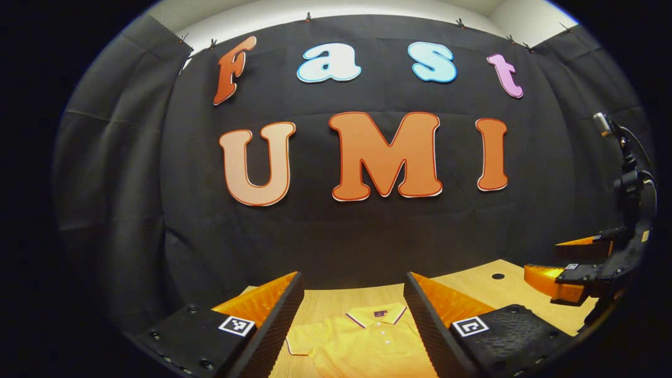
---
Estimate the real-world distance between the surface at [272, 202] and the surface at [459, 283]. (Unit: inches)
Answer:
29.9
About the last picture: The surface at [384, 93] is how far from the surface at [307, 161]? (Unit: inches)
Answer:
15.2
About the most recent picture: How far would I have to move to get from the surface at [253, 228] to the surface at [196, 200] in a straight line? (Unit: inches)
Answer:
10.5
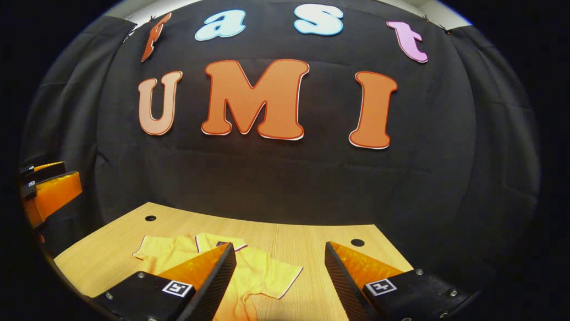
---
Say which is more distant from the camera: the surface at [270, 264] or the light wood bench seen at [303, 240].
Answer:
light wood bench seen at [303, 240]
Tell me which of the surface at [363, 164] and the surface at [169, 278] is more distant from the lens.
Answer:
surface at [363, 164]
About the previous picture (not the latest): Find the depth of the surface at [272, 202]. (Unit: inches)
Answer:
27.0
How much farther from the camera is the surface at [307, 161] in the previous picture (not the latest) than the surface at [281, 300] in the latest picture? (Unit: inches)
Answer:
16.2
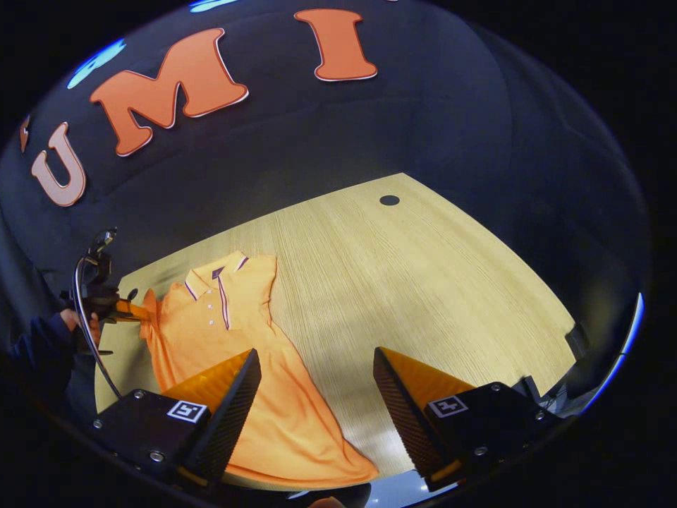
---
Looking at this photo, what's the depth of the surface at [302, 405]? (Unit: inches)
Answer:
9.2
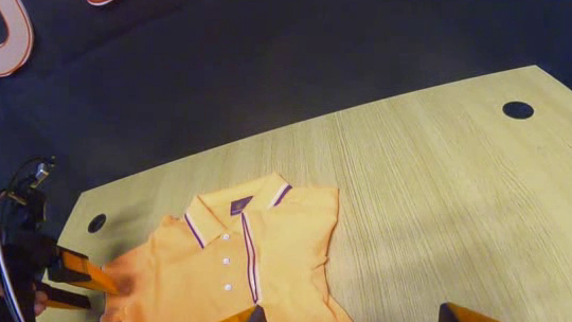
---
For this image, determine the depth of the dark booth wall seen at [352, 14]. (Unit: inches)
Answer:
18.5
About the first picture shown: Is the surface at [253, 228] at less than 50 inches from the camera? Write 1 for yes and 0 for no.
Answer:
1
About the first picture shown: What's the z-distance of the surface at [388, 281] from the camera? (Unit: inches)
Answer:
27.0
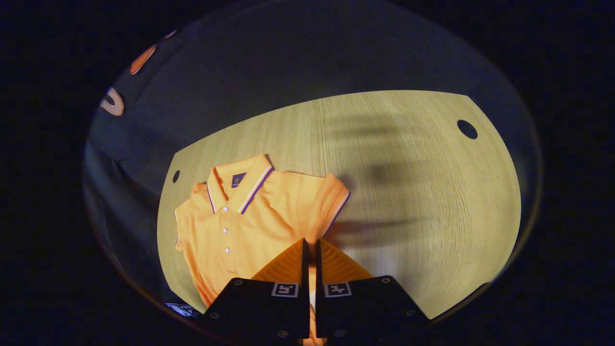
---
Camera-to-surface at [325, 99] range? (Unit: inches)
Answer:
11.3
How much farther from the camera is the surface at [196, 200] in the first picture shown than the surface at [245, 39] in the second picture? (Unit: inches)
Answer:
7.0
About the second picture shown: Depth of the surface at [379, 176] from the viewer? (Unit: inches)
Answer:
23.4
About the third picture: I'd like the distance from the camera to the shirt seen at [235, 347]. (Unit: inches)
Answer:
12.1
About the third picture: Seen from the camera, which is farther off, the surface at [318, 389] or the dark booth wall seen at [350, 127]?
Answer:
dark booth wall seen at [350, 127]
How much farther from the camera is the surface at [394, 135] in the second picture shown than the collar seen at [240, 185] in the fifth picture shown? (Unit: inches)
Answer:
10.8
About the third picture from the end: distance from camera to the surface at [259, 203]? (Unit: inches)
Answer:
23.4
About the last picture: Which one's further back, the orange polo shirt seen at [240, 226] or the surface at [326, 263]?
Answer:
orange polo shirt seen at [240, 226]
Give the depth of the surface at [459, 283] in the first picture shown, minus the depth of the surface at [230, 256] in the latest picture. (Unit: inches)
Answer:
13.7
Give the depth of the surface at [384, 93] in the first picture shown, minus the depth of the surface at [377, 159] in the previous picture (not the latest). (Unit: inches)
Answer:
6.0
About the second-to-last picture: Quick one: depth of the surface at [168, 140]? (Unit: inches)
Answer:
26.0
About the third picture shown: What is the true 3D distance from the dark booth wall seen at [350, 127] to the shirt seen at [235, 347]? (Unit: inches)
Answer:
23.8
